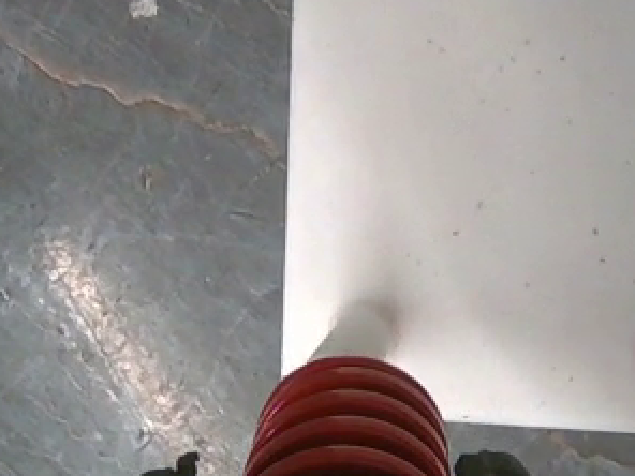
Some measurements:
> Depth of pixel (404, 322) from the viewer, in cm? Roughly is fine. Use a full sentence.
Pixel (404, 322) lies at roughly 21cm from the camera.
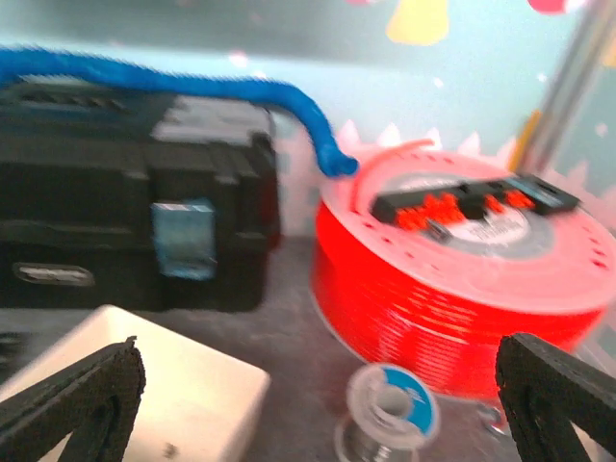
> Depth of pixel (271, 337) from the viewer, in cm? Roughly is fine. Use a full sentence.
Pixel (271, 337) lies at roughly 39cm from the camera.
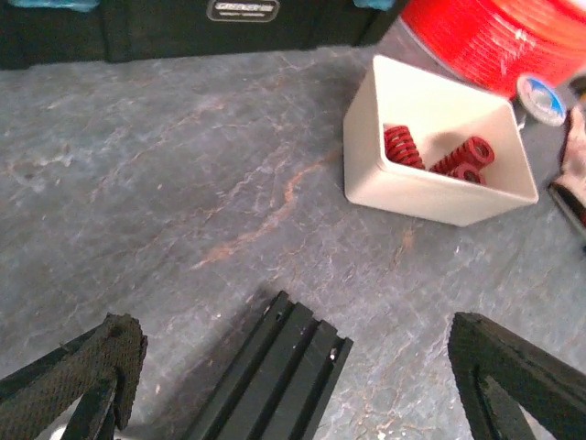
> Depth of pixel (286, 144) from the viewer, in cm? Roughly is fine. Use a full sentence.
Pixel (286, 144) lies at roughly 32cm from the camera.
